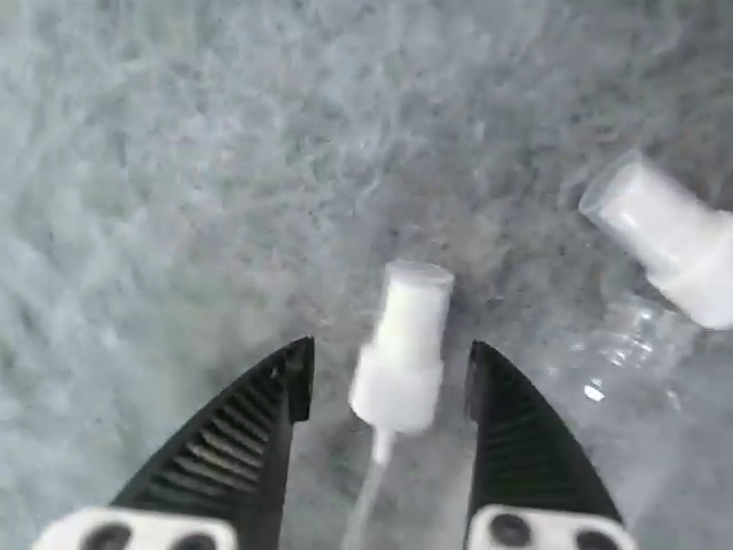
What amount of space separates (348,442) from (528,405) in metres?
0.090

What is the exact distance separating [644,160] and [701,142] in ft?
0.062

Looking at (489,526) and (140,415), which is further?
(140,415)

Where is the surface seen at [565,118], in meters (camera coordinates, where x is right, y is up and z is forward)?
(0.054, 0.045, 0.148)

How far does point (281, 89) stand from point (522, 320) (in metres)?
0.103

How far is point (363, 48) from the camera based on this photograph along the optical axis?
0.150 meters

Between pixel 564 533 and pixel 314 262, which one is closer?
pixel 564 533

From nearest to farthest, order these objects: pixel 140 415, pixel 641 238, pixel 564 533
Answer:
pixel 564 533 → pixel 641 238 → pixel 140 415

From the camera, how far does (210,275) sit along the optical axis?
0.173 m

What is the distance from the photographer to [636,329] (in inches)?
6.33

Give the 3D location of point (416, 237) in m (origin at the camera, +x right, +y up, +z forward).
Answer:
(0.013, 0.012, 0.162)

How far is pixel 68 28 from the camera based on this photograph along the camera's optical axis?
159 millimetres

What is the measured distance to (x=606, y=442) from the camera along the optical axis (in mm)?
170

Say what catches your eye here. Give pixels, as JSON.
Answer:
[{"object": "clear bottle", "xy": [625, 343]}]

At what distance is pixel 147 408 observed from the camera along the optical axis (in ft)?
0.621

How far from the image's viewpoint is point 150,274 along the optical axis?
17.6 centimetres

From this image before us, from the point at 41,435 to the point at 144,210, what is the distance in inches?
4.05

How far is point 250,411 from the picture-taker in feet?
0.346
